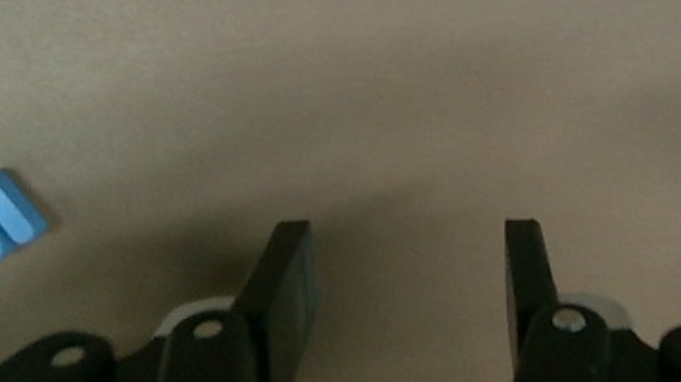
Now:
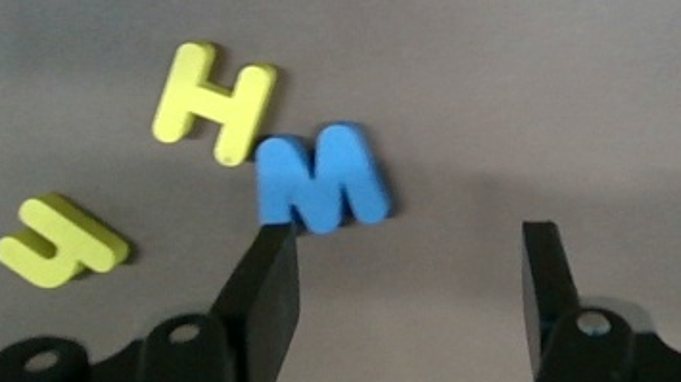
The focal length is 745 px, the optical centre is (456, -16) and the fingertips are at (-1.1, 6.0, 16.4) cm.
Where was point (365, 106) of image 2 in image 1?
[6, 156]
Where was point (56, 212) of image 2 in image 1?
out of view
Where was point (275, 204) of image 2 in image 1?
out of view
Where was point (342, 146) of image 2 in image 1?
out of view
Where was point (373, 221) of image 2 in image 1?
[27, 240]
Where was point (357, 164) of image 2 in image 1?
[2, 199]
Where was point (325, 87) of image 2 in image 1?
out of view
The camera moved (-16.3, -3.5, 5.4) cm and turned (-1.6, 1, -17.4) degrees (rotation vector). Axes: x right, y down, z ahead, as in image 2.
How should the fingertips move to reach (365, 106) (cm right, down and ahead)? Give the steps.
Same point in image 1: (6, 156)
Lens distortion: small
Without the rotation = (6, 156) rotated by (1.6, -1, 17.4) degrees = (-38, -9)
Shift in x = -38 − 365 = -403 px
Pixels from centre = -38 − 456 = -494 px
Depth = (focal length × move right − pixels from centre × move ahead) ÷ shift = (745 × (-16.3) − (-494) × 5.4) ÷ (-403) = (-12143.5 − (-2667.6)) ÷ (-403) = -9475.9 ÷ (-403) = 23.5 cm
Right of the camera = (x − centre x) × depth ÷ focal length = (365 − 456) × 23.5 ÷ 745 = -2.9 cm
Down from the camera = (y − centre y) × depth ÷ focal length = (106 − (-16)) × 23.5 ÷ 745 = 3.8 cm
From the fingertips = (right, down, depth) − fingertips = (-2.9, 3.8, 23.5) − (-1.1, 6.0, 16.4) = (-1.8, -2.2, 7.1) cm
Between the fingers? no
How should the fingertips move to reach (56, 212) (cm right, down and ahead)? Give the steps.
Same point in image 1: out of view, so can't triangulate
Estimated depth ≈ 22.7 cm
Right of the camera = (x − centre x) × depth ÷ focal length = (56 − 456) × 22.7 ÷ 745 = -12.2 cm
Down from the camera = (y − centre y) × depth ÷ focal length = (212 − (-16)) × 22.7 ÷ 745 = 6.9 cm
From the fingertips = (right, down, depth) − fingertips = (-12.2, 6.9, 22.7) − (-1.1, 6.0, 16.4) = (-11.1, 0.9, 6.3) cm
Between the fingers? no
